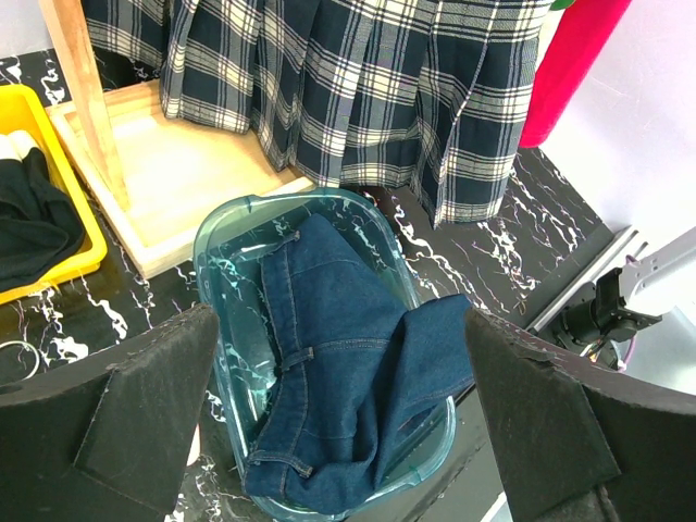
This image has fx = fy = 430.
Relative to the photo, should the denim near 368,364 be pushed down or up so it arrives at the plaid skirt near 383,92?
up

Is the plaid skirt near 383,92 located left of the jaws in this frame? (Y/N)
N.

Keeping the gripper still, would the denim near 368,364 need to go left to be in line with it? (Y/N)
Y.

